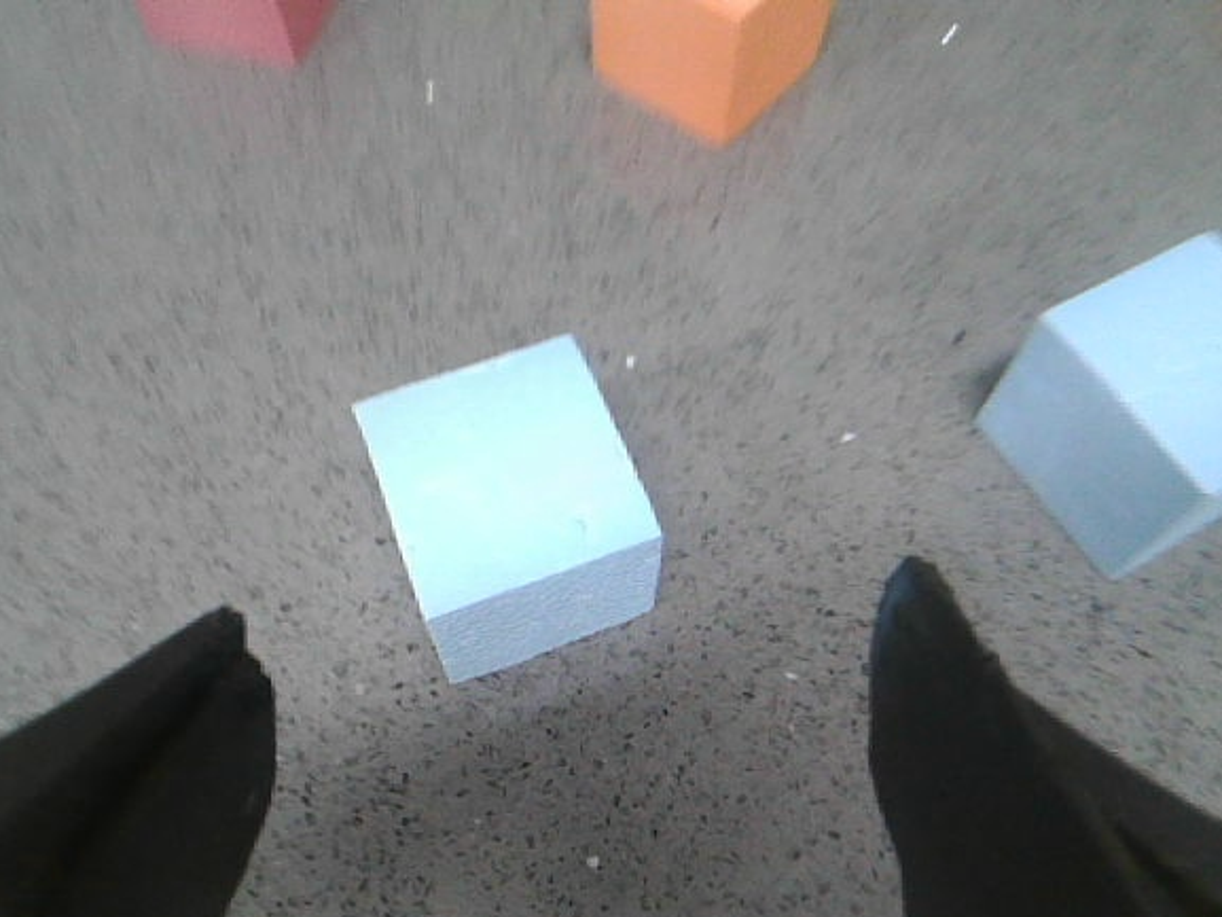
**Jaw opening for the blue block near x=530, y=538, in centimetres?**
about 5.8 cm

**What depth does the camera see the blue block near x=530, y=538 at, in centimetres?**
about 24.1 cm

